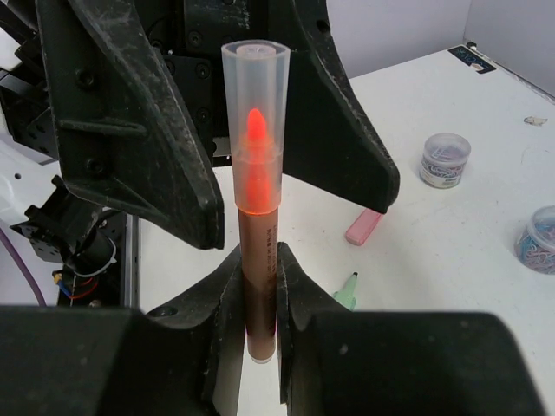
- The spot at pixel <444, 230> and the spot at pixel <152, 150>: which one is nearer to the camera?
- the spot at pixel <152, 150>
- For this image, is the spot at pixel <20, 173> less than 780 mm away from the camera? Yes or no?
- yes
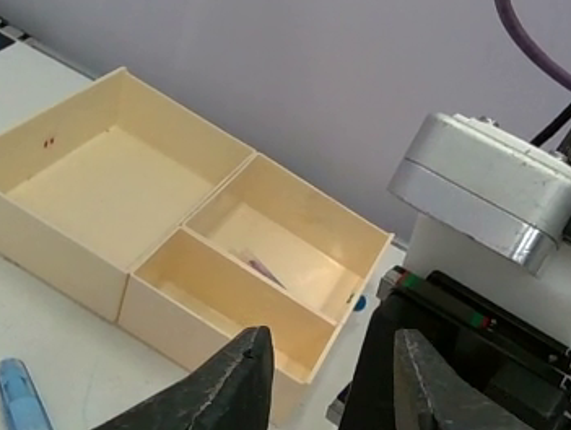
- The spot at pixel <324, 293> and the spot at pixel <409, 258>: which one is nearer to the camera?
- the spot at pixel <409, 258>
- For this image, is the spot at pixel <207, 25> less than 500 mm away from the camera? Yes or no?
- no
